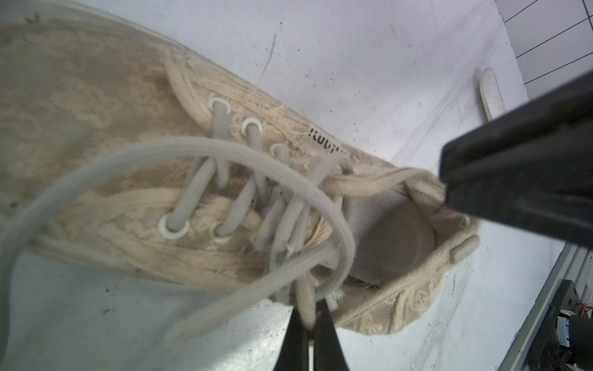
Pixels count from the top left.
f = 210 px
Let me know whether the point at x=137, y=187 is farther from the camera than 5 inches.
No
Estimate how far from the lens the loose white insole at x=490, y=93 is. A rough figure will do. Answer in a sentence.
It's roughly 12 inches from the lens.
Is the point at x=121, y=209 farther from the camera than the point at x=288, y=140, or is it the other way around? Answer in a sentence.
The farther one is the point at x=288, y=140.
